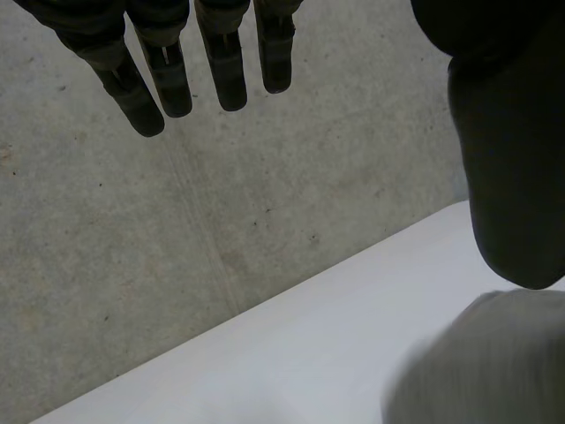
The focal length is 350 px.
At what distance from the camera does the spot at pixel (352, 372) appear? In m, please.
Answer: 0.374 metres
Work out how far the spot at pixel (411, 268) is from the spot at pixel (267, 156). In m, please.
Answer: 0.350 metres
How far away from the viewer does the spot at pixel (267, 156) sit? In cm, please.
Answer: 71.2 centimetres
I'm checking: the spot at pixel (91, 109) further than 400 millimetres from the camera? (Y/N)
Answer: Y
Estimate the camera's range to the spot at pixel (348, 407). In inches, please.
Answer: 12.7 inches
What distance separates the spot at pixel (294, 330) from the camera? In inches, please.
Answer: 20.5 inches
